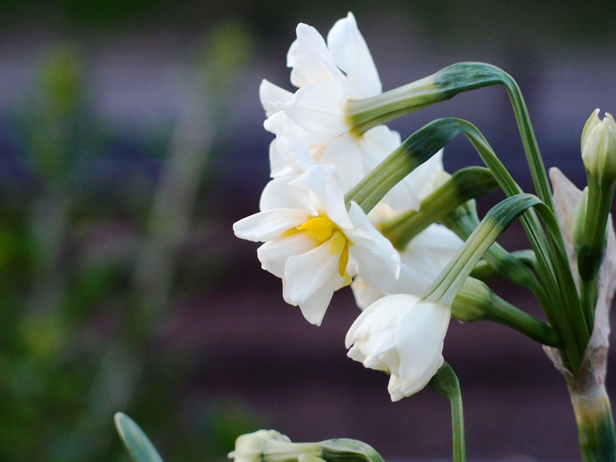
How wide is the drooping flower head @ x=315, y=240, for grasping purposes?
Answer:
Approx. 3.0 centimetres
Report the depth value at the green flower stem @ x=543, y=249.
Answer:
Approx. 21.9 centimetres
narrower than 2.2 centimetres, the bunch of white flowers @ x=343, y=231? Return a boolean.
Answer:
False
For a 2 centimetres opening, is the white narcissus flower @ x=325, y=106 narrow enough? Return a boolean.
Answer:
False
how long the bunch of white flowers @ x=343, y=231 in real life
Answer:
Approx. 8.1 centimetres
